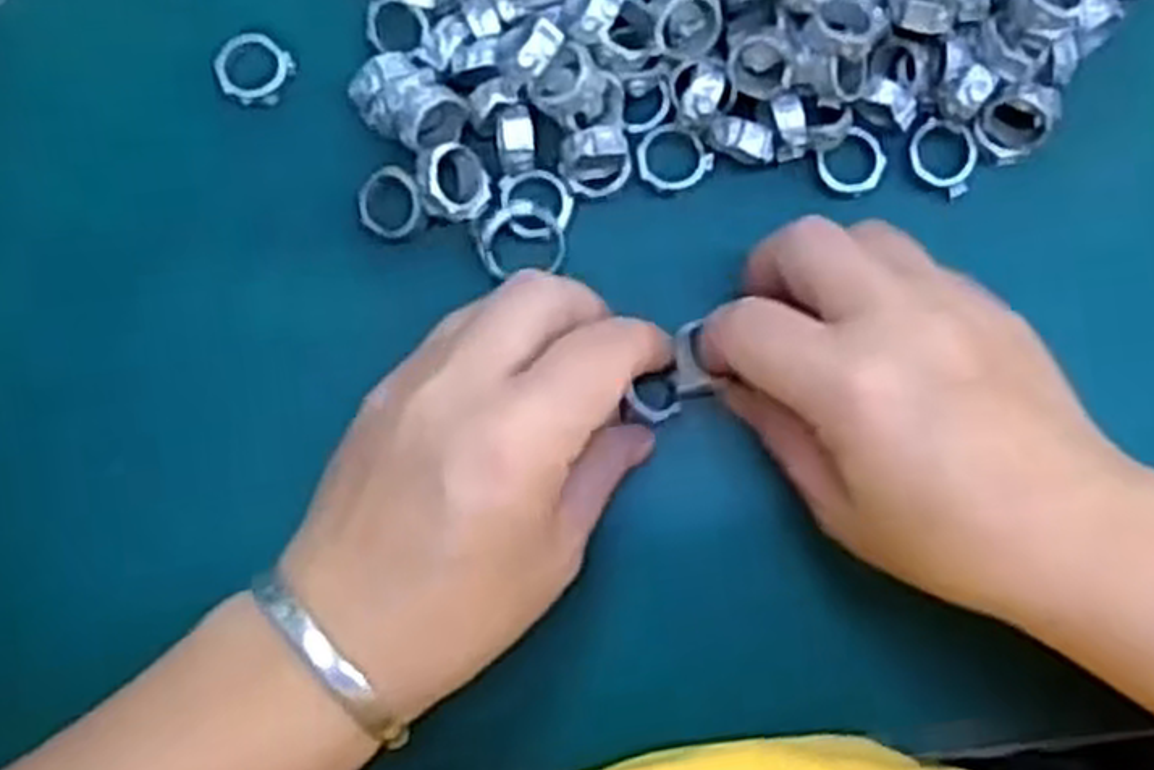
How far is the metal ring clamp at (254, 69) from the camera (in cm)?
37.2
